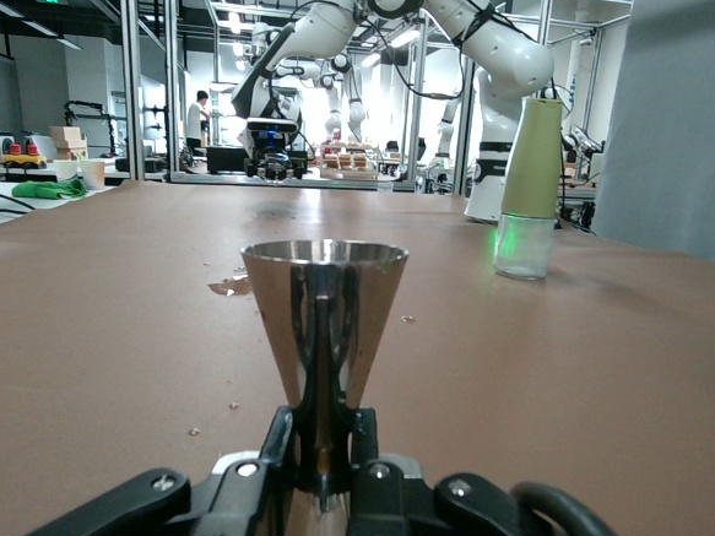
The steel jigger at x=324, y=328 lies at roughly 11.9 centimeters from the camera.
The camera is separated from the surface at x=229, y=242 by 76.6 centimeters.
The distance from the camera to the surface at x=653, y=184 comes out to 167.1 centimeters.
From the camera's viewpoint, the closer of the surface at x=487, y=420 and the surface at x=561, y=310 is the surface at x=487, y=420.
The straight-line distance between the surface at x=561, y=310 and the surface at x=229, y=242 is 50.3 centimeters.
The surface at x=137, y=259 has a depth from the camera of 62.9 centimeters.
